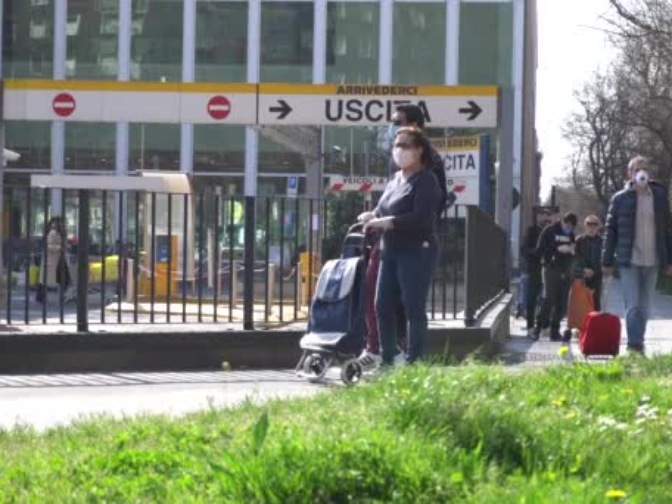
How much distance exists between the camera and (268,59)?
153ft

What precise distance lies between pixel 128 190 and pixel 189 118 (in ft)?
6.39

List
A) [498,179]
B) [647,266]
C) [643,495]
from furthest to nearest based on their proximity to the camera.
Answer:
[498,179], [647,266], [643,495]

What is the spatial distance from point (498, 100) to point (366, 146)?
2564cm

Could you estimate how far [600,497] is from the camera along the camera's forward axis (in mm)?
4400

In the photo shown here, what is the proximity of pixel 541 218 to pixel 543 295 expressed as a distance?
209 centimetres

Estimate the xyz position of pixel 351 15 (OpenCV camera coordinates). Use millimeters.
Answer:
(519, -7931, 46560)

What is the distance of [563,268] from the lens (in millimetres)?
17578

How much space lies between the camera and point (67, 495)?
501cm

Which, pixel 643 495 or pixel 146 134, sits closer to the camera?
pixel 643 495

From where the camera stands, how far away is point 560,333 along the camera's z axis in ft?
59.9

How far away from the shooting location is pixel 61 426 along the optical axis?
7.13m

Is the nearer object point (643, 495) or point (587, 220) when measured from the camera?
point (643, 495)

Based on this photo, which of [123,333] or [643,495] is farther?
[123,333]

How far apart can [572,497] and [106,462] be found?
2.00m

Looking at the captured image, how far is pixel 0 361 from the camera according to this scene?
11.6 metres

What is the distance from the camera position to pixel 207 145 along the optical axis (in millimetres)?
46110

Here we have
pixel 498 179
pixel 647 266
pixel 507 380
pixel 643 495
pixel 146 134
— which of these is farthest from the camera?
pixel 146 134

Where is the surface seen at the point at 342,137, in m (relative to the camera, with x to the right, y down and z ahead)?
(0.21, -3.54, 43.03)

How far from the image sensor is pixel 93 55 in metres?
46.8

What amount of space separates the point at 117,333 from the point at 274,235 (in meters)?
1.86

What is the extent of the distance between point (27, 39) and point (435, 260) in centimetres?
3912

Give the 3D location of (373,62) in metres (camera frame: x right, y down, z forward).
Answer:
(1.25, -6.32, 46.33)
